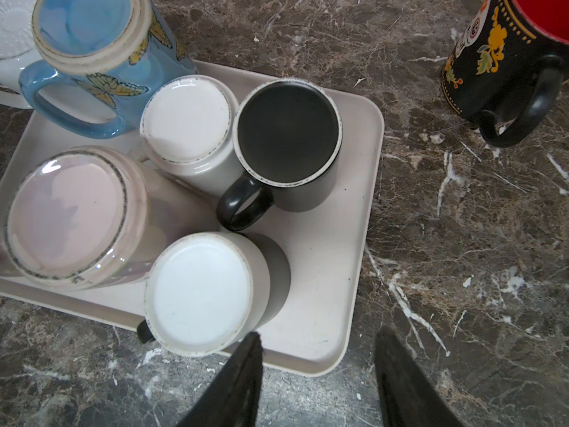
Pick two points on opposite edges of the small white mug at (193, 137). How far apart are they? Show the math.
True span: about 8.0 cm
Edge pixels: (173, 175), (224, 84)
Apparent span = sqrt((224 - 173)^2 + (175 - 84)^2) = 104 px
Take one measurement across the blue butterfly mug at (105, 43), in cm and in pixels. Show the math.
True span: about 12.8 cm
Edge pixels: (36, 111), (150, 1)
Apparent span = sqrt((150 - 36)^2 + (111 - 1)^2) = 158 px
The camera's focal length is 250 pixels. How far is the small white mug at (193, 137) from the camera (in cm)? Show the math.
Depth = focal length * true span / apparent span = 250 * 8.0 / 104 = 19.2 cm
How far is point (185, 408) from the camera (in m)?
0.232
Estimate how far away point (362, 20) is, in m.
0.314
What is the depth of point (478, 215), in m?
0.267
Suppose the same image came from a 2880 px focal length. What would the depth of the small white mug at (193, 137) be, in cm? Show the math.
Depth = focal length * true span / apparent span = 2880 * 8.0 / 104 = 221.5 cm
